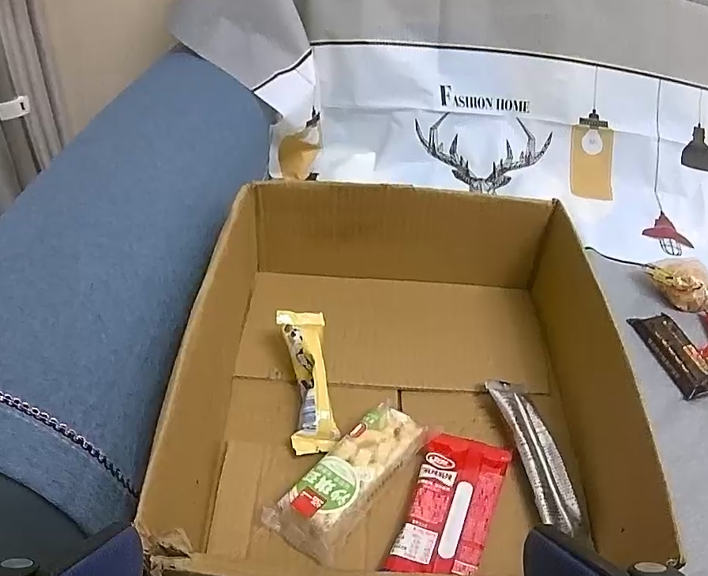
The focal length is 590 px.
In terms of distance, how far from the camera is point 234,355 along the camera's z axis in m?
0.470

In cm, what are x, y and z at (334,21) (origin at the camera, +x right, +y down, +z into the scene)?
(-2.3, -34.7, 70.7)

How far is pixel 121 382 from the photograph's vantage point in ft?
1.078

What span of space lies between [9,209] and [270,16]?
416mm

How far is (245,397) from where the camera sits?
1.464 ft

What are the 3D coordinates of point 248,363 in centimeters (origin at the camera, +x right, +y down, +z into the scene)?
(-8.6, 6.1, 47.0)

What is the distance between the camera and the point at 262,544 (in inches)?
13.76

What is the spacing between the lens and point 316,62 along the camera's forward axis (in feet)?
2.375

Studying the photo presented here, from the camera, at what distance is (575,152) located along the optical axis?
75.3 cm

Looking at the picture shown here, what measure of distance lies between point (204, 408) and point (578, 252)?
1.010 ft

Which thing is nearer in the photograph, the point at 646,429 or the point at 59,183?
the point at 646,429

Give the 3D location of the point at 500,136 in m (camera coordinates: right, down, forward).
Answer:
(0.196, -0.209, 0.762)

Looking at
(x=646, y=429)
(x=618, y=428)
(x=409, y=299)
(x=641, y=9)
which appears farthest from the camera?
(x=641, y=9)

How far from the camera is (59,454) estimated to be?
0.272 metres

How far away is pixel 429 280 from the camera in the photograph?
557 mm

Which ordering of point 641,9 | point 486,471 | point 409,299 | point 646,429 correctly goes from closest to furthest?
1. point 646,429
2. point 486,471
3. point 409,299
4. point 641,9

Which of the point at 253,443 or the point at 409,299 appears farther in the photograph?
the point at 409,299

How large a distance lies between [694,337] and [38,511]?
24.18 inches

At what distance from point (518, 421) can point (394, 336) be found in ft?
0.449

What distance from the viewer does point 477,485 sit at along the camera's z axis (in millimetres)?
377

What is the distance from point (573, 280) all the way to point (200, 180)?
325mm

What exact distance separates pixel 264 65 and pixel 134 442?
506 millimetres

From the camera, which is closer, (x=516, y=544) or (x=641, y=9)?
(x=516, y=544)
